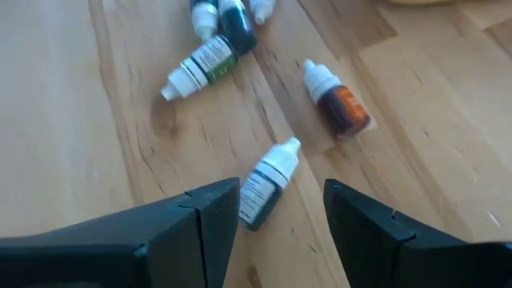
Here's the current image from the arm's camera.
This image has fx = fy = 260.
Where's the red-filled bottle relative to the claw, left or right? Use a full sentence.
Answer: To reach the red-filled bottle, the hand has to go right.
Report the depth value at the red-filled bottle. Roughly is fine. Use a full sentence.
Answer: From the viewpoint of this photo, the red-filled bottle is 5 inches away.
